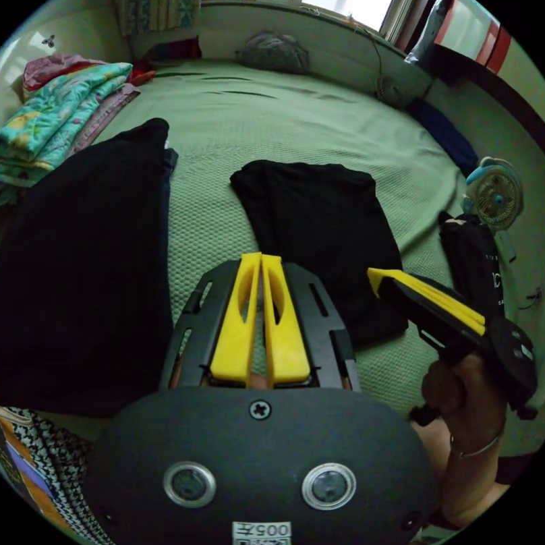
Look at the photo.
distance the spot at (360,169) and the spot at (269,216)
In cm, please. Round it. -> 36 centimetres
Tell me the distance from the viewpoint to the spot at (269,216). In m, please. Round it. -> Close to 0.33 metres.
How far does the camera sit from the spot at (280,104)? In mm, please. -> Looks like 569 millimetres.
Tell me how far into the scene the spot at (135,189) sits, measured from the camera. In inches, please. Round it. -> Roughly 9 inches.
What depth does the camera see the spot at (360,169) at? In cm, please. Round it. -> 47 centimetres or so.
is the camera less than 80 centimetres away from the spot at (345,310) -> yes
